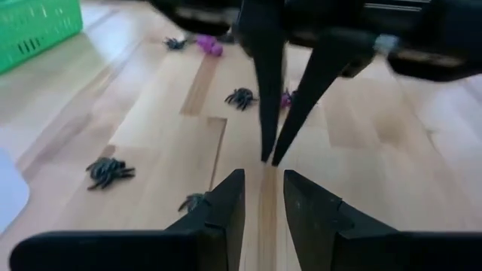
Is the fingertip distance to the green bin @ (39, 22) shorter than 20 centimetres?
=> no
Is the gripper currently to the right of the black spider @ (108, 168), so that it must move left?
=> yes
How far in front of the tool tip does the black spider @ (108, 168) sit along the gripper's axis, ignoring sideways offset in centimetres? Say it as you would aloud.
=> five centimetres
